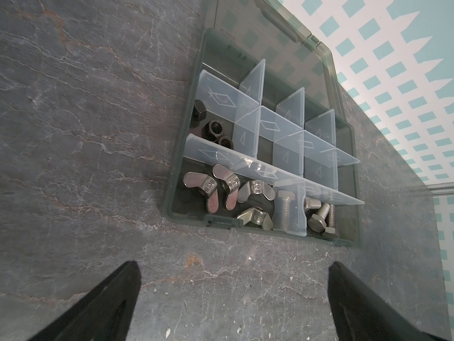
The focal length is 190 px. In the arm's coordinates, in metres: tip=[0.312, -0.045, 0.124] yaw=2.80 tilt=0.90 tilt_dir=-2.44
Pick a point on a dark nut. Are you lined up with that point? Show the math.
Dark nut: at (200, 110)
Where the gripper would land if it went straight down: (166, 249)
Offset right in the image ≈ 0.018 m
Offset up in the image ≈ 0.136 m
Image right, in the arm's axes = (cos(yaw), sin(yaw)) = (cos(2.80), sin(2.80)) = (-0.942, 0.335)
Image up, in the arm's axes = (-sin(yaw), cos(yaw)) = (-0.335, -0.942)
Move = offset right × image right + offset up × image up = 0.018 × (-0.942, 0.335) + 0.136 × (-0.335, -0.942) = (-0.063, -0.122) m
Target = tip + move = (0.312, -0.045) + (-0.063, -0.122) = (0.249, -0.167) m
Distance to move = √((-0.063)² + (-0.122)²) = 0.137 m
Lined up (within 0.02 m)? 0.137 ≥ 0.02, so no
